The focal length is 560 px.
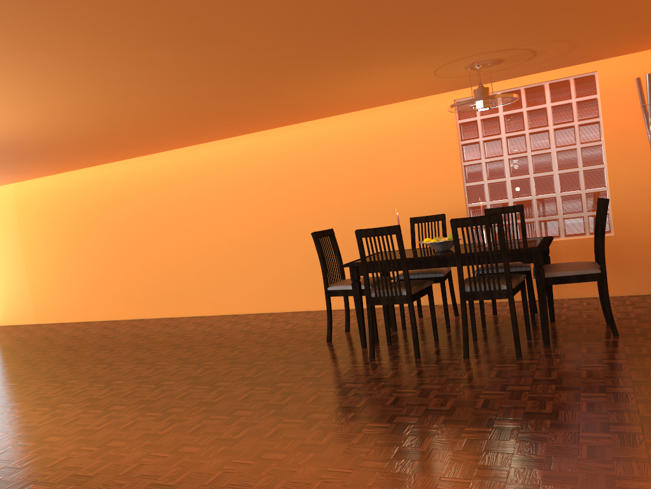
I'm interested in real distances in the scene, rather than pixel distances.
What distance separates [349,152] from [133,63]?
2787mm

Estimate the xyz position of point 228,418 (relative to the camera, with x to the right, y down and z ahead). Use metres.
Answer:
(-0.47, 0.84, 2.73)

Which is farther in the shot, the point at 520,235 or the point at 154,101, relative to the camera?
the point at 520,235

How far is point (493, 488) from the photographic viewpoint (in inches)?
70.0

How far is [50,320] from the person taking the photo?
7.03 meters

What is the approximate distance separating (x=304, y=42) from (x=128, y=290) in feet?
15.2

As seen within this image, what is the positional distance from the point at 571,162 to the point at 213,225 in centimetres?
343

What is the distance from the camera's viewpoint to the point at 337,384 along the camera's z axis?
120 inches

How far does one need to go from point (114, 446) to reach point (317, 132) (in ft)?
11.3

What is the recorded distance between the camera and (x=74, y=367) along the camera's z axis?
434 cm

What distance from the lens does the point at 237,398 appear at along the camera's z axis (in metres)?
3.02

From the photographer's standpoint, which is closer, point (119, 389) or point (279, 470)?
point (279, 470)

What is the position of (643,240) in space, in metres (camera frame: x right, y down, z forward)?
(2.39, -0.03, 4.23)

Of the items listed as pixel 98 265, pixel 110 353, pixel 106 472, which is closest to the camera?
pixel 106 472

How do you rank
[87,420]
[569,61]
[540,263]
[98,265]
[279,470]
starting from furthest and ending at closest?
[98,265] > [569,61] > [540,263] > [87,420] > [279,470]

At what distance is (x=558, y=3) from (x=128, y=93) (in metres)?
2.22

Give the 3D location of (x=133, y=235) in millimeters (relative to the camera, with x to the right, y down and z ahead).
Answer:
(-2146, -103, 6312)

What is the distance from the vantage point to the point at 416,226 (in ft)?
16.2

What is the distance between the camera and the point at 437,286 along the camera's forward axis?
493 centimetres

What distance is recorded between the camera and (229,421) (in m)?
2.69

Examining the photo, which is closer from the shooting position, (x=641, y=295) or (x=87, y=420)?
(x=87, y=420)

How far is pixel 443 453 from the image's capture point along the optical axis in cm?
206

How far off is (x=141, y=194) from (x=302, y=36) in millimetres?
4186
